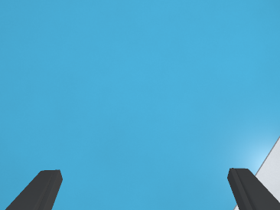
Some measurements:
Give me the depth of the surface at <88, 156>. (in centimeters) 14.2 cm
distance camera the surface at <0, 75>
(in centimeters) 13.7 cm
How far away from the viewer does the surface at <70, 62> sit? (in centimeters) 13.5 cm
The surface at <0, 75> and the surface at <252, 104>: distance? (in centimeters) 14.9 cm
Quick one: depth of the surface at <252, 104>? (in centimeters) 13.5 cm
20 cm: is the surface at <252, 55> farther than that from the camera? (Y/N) N
